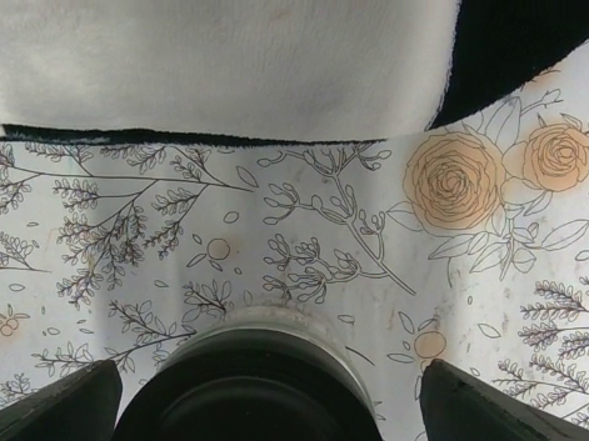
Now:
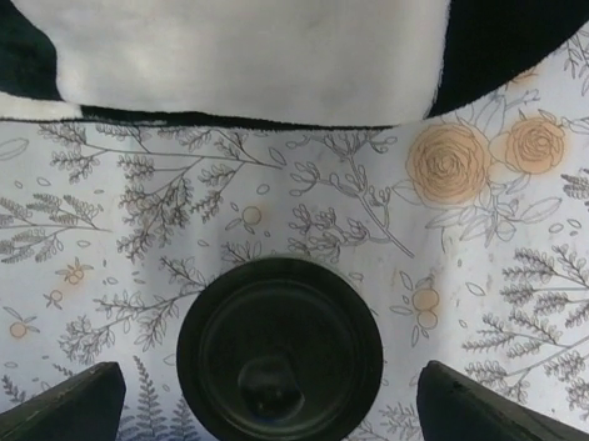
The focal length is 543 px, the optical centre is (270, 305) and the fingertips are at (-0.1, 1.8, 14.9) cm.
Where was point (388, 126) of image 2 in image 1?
[382, 139]
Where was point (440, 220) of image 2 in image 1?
[446, 249]
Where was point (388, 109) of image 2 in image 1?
[382, 119]
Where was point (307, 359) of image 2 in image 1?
out of view
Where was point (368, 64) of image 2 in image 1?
[355, 66]
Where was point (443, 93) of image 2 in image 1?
[450, 98]
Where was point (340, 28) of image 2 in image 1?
[318, 17]
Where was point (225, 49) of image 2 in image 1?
[163, 52]
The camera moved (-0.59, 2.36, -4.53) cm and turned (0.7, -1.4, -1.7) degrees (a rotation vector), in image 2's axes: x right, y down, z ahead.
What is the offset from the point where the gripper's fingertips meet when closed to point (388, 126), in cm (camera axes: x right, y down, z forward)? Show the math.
Same point in image 1: (382, 139)
Lens distortion: small
Without the rotation = (382, 139) rotated by (-0.7, 1.4, 1.7) degrees = (400, 149)
Shift in y = 149 - 126 = 23 px
Pixels from centre = 149 - 305 = -156 px
Depth = (focal length * move down - pixels from centre * move ahead) / shift = (543 * 2.36 - (-156) * (-4.53)) / 23 = (1281.48 - 706.68) / 23 = 574.8 / 23 = 25.0 cm
Right of the camera = (x - centre x) * depth / focal length = (388 - 270) * 25.0 / 543 = 5.4 cm
Down from the camera = (y - centre y) * depth / focal length = (126 - 305) * 25.0 / 543 = -8.2 cm
From the fingertips = (right, down, depth) - fingertips = (5.4, -8.2, 25.0) - (-0.1, 1.8, 14.9) = (5.5, -10.0, 10.1) cm
Between the fingers? no
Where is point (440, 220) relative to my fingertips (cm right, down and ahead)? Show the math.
Same point in image 1: (446, 249)
Lens distortion: small
Without the rotation = (446, 249) rotated by (-0.7, 1.4, 1.7) degrees = (462, 261)
Shift in y = 261 - 220 = 41 px
Pixels from centre = 261 - 305 = -44 px
Depth = (focal length * move down - pixels from centre * move ahead) / shift = (543 * 2.36 - (-44) * (-4.53)) / 41 = (1281.48 - 199.32) / 41 = 1082.16 / 41 = 26.4 cm
Right of the camera = (x - centre x) * depth / focal length = (440 - 270) * 26.4 / 543 = 8.3 cm
Down from the camera = (y - centre y) * depth / focal length = (220 - 305) * 26.4 / 543 = -4.1 cm
From the fingertips = (right, down, depth) - fingertips = (8.3, -4.1, 26.4) - (-0.1, 1.8, 14.9) = (8.4, -5.9, 11.5) cm
Between the fingers? no
